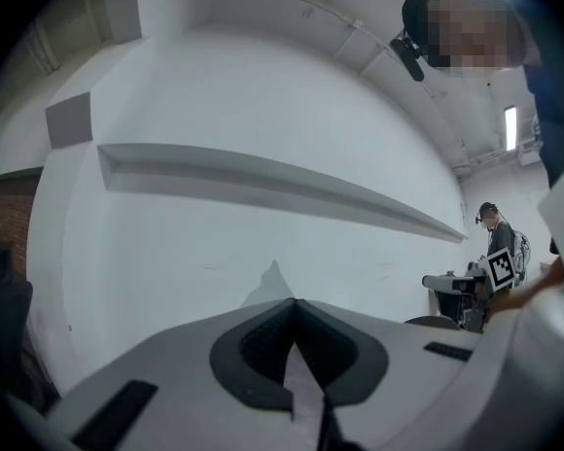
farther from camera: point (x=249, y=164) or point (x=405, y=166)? Point (x=405, y=166)
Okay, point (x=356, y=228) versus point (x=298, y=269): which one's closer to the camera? Point (x=298, y=269)
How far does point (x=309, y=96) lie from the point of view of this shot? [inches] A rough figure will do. 28 inches
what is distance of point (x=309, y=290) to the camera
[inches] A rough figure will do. 27 inches
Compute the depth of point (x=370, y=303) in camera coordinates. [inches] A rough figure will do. 31 inches
